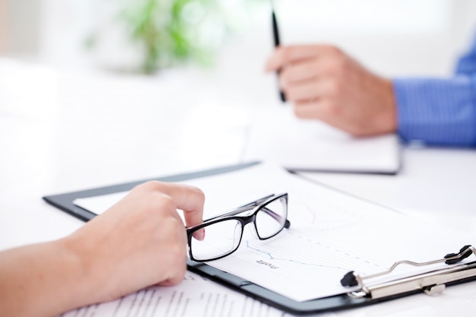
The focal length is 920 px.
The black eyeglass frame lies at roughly 33 inches from the camera.
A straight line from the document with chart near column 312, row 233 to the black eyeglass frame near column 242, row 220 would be 3 inches long.
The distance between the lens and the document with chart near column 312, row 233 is 35 inches.
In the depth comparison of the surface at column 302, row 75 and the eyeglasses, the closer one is the eyeglasses.
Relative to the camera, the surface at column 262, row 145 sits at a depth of 49 inches.
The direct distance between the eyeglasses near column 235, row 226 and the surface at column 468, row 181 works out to 16 inches.
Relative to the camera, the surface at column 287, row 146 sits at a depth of 49 inches.
